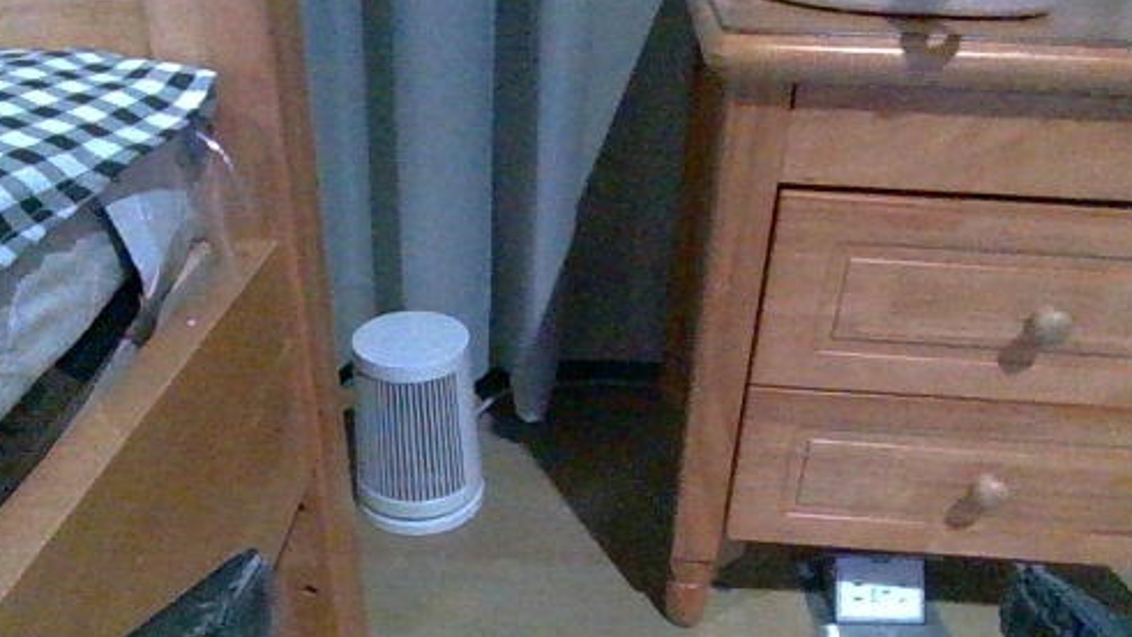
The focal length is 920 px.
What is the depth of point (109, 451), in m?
0.33
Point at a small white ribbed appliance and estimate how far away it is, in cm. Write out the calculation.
Location: (420, 471)
Opposite edges: (403, 312), (425, 534)
Apparent span = sqrt((425 - 403)^2 + (534 - 312)^2) = 223 px
Actual span: about 22.0 cm
Distance = focal length * actual span / apparent span = 920 * 22.0 / 223 = 90.8 cm
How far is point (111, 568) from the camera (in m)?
0.33
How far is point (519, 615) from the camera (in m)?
0.83
